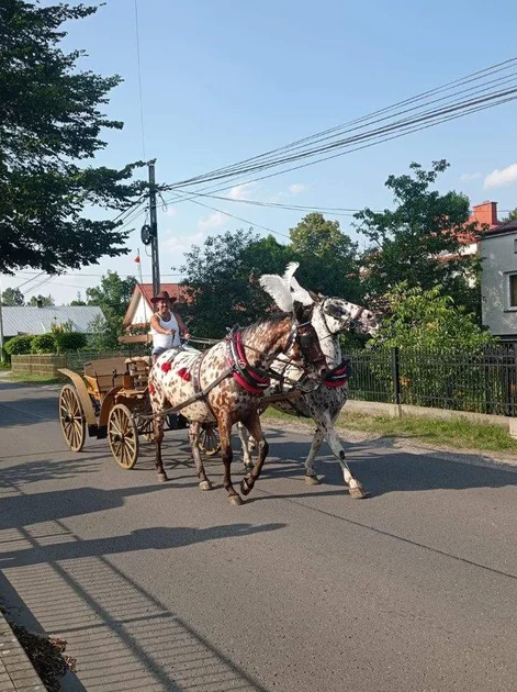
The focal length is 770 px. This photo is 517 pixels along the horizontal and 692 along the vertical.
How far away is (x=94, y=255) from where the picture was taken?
25.3 m

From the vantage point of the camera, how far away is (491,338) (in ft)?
55.9

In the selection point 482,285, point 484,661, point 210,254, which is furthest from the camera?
point 482,285

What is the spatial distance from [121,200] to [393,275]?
33.0 ft

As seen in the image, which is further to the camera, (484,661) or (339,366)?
(339,366)

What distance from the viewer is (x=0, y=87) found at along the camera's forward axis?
21.5m

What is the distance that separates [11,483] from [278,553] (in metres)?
5.27

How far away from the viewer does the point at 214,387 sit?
8.80 metres

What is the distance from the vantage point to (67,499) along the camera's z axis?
938 centimetres

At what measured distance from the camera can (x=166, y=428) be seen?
36.0 ft

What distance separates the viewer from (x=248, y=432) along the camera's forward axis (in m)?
9.92

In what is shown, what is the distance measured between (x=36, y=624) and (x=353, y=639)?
225 centimetres

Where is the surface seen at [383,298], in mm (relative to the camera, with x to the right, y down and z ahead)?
(3696, -1410, 22815)

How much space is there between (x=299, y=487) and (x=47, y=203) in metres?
15.5

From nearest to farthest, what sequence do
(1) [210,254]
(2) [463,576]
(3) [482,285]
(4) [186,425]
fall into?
(2) [463,576] → (4) [186,425] → (1) [210,254] → (3) [482,285]

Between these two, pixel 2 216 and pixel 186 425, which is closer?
pixel 186 425

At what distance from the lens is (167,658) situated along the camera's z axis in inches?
188

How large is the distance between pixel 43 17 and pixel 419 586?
2408 centimetres

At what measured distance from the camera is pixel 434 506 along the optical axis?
8296mm

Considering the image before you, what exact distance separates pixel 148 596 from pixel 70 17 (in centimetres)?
2406

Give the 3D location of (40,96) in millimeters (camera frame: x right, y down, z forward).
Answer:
(-6185, -7069, 21725)

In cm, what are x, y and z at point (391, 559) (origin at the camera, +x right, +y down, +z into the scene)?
(112, 180, 650)

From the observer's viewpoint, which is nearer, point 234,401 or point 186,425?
point 234,401
